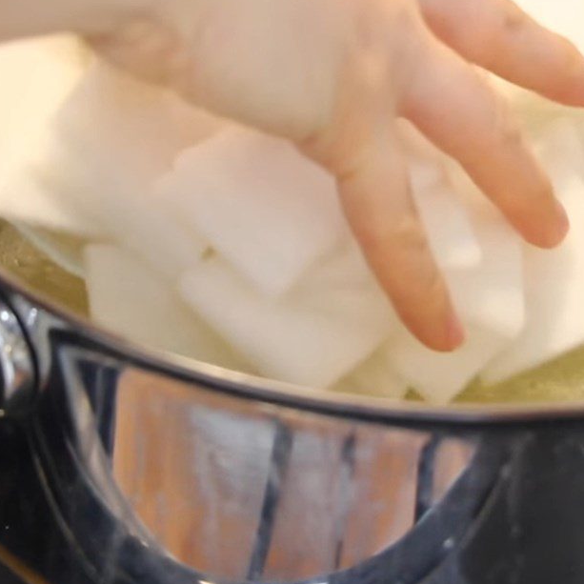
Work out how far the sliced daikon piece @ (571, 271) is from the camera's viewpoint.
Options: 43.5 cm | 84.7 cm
43.5 cm
